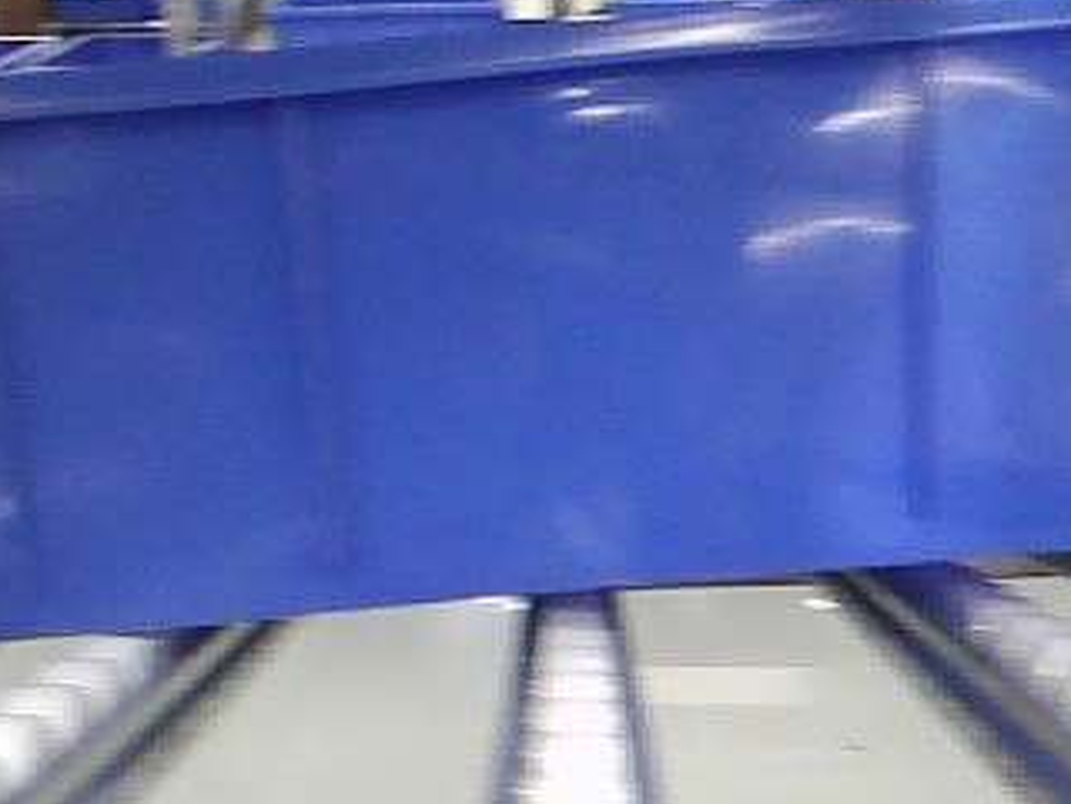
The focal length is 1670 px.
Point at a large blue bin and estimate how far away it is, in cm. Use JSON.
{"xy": [845, 279], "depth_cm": 51.7}
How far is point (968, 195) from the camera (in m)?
0.509
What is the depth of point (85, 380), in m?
0.527
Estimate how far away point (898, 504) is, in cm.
53.9
